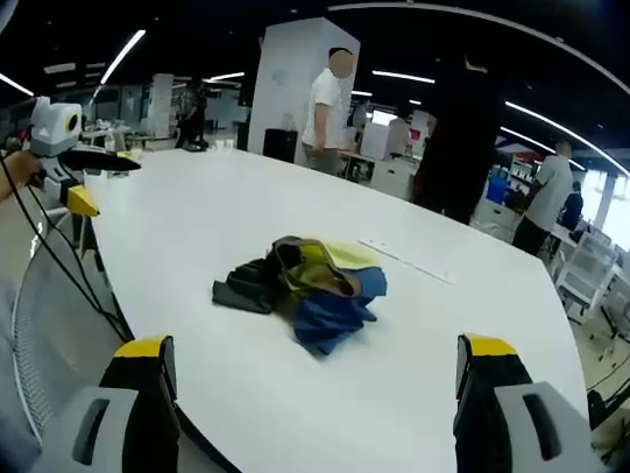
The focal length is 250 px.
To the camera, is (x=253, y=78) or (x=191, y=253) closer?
(x=191, y=253)

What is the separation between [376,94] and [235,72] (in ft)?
10.495

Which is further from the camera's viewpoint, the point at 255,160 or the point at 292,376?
the point at 255,160

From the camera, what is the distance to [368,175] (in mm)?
2660

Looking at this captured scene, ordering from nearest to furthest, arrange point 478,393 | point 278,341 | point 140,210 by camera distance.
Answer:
point 478,393
point 278,341
point 140,210

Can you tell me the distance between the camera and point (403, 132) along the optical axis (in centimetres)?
328.9

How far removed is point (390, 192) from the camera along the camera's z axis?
2464mm

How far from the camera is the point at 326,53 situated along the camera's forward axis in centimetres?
251.0

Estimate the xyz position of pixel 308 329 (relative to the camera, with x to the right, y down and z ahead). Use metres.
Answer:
(-0.010, 0.132, 0.336)

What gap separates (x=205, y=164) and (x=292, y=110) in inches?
79.64

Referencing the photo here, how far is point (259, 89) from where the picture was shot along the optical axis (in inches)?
117.04

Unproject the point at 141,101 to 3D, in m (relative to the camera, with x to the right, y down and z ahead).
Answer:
(-3.942, -3.028, 3.933)

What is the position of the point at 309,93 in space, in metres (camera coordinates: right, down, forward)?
(-0.072, -1.725, 2.631)

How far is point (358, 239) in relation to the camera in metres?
0.682

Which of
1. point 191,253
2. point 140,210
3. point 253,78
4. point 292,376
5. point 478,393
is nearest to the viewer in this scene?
point 478,393

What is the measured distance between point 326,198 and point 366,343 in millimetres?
684

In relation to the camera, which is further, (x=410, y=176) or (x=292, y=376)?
(x=410, y=176)

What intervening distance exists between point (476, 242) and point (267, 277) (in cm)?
82.5

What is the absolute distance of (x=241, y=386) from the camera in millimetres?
257

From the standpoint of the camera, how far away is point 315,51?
2397mm

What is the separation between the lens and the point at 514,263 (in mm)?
701

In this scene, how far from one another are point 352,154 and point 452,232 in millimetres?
1985

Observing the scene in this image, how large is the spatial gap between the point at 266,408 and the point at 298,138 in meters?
3.022
